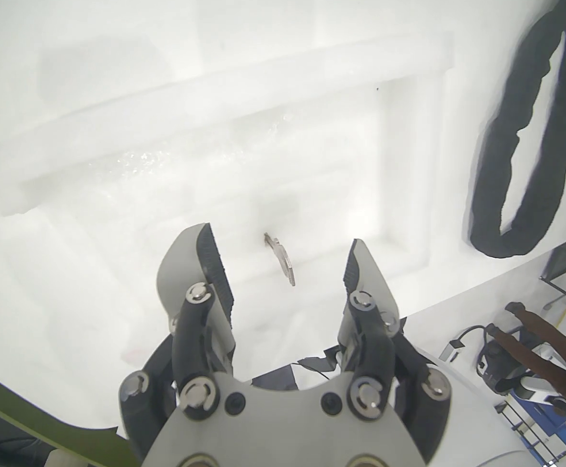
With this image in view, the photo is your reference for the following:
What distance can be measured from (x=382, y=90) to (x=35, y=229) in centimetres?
24.8

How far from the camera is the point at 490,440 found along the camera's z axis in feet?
0.948

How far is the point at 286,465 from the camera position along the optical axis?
0.046 metres

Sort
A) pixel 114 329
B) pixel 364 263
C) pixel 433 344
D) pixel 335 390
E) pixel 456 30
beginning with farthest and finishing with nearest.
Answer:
pixel 433 344
pixel 114 329
pixel 456 30
pixel 364 263
pixel 335 390

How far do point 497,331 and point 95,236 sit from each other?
109.96 inches

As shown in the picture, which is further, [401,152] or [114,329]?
[114,329]

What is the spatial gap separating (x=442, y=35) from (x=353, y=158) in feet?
0.355

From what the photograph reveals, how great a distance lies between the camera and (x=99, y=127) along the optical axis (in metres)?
0.102

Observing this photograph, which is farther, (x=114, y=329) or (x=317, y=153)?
(x=114, y=329)

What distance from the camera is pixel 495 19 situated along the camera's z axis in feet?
0.516

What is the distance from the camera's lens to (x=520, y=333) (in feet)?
6.375

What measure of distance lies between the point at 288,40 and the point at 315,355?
31.8 centimetres

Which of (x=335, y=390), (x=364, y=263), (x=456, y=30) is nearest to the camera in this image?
(x=335, y=390)

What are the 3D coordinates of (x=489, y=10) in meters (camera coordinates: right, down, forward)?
(0.155, -0.169, 0.154)

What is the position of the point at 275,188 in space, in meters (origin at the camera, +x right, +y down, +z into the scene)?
(-0.005, -0.032, 0.165)

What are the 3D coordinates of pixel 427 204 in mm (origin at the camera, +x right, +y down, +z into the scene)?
(103, -21, 161)

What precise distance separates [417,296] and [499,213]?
12.8 cm

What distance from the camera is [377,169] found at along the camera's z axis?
17.9 cm

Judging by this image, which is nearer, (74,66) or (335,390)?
(335,390)

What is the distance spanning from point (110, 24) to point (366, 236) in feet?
0.725

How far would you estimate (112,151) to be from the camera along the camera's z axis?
11.0cm

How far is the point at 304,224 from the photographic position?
0.184 meters

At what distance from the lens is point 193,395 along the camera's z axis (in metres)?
0.057
